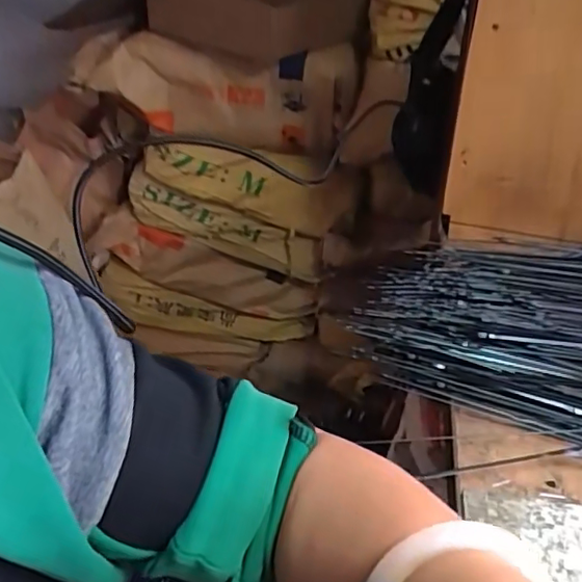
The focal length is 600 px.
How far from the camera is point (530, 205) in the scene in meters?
0.715

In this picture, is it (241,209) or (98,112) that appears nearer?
(241,209)

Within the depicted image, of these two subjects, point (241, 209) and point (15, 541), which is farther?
point (241, 209)

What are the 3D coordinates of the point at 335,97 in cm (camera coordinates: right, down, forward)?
(7.8, -34.3, 106.2)

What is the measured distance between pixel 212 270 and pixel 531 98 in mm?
1022

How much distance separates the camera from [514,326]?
518 mm

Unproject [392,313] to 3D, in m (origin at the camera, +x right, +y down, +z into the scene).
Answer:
(0.094, 0.021, 0.557)

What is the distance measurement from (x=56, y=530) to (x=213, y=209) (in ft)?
3.726

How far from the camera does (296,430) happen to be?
284 mm

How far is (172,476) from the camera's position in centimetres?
26.9

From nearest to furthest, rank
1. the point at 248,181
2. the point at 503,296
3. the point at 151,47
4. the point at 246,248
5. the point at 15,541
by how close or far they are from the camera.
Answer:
the point at 15,541, the point at 503,296, the point at 151,47, the point at 248,181, the point at 246,248

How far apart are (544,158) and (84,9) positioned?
0.959 m

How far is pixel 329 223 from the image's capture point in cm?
120.7

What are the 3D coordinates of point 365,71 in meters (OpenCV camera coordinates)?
(0.143, -0.423, 1.158)

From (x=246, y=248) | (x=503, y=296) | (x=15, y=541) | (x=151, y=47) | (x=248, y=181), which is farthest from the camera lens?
(x=246, y=248)

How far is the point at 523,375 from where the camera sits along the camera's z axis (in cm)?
49.9

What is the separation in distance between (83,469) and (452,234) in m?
0.567

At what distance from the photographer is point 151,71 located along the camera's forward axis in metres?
1.113

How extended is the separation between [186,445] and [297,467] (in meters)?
0.052

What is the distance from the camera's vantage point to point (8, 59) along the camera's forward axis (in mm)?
1807

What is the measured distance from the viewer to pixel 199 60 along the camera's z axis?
1.113 meters

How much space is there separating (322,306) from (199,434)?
3.884ft

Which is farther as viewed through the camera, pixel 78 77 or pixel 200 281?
pixel 200 281
